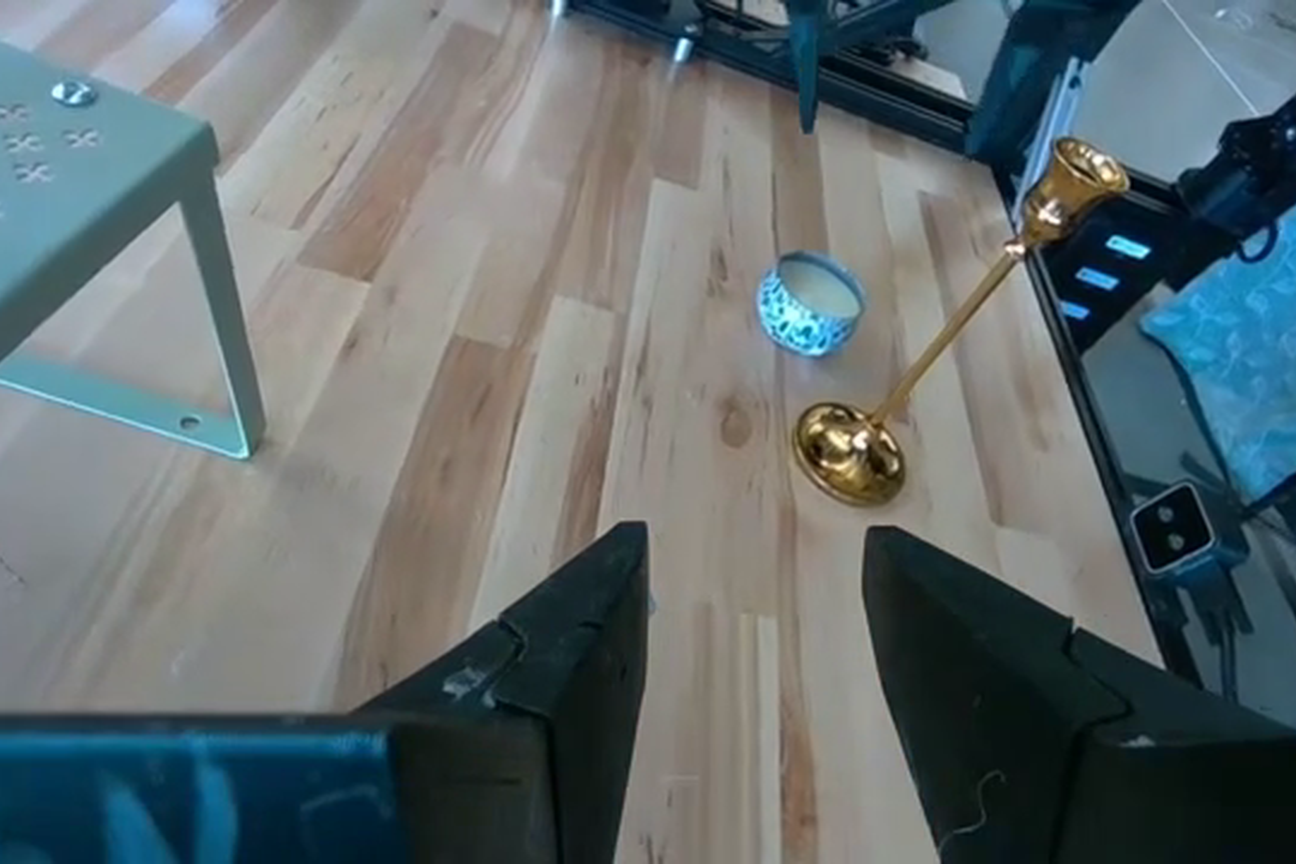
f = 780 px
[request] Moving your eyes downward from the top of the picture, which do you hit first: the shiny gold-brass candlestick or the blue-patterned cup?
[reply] the blue-patterned cup
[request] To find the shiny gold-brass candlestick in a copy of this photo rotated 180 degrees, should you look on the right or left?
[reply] left
